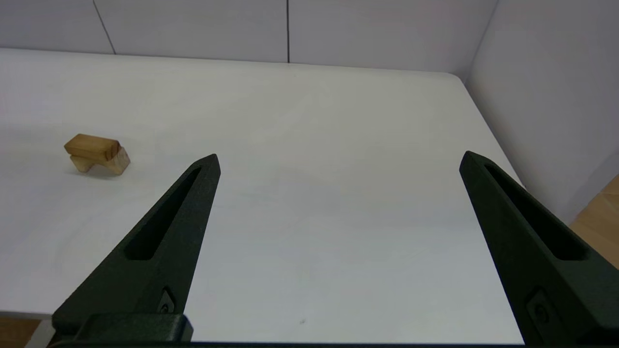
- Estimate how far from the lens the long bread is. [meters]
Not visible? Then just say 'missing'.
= missing
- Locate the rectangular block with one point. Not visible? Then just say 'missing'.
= x=91, y=146
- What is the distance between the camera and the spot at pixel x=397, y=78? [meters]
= 0.670
